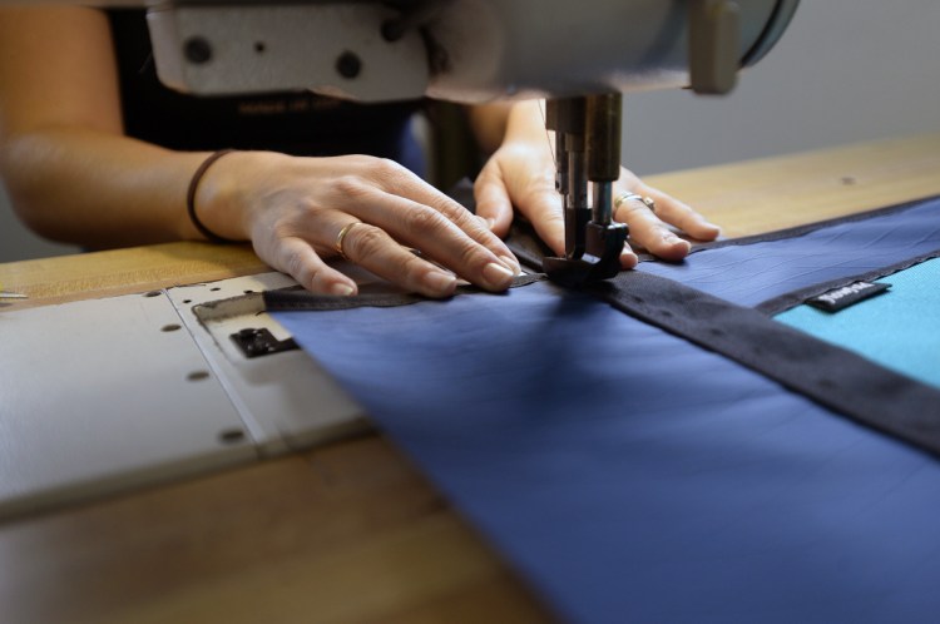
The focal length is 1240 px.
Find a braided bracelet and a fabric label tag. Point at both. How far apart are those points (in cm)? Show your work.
Braided bracelet: at (192, 198), depth: about 77.8 cm
Fabric label tag: at (846, 296), depth: about 60.9 cm
Gap across the image: about 36.3 cm
Depth gap = 77.8 - 60.9 = 16.9 cm
Distance = sqrt(gap across the image^2 + depth gap^2) = sqrt(36.3^2 + 16.9^2) = 40.0 cm
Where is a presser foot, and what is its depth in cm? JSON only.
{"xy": [590, 258], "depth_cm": 66.9}
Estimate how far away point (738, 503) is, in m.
0.46
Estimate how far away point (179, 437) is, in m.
0.51
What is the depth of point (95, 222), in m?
0.86
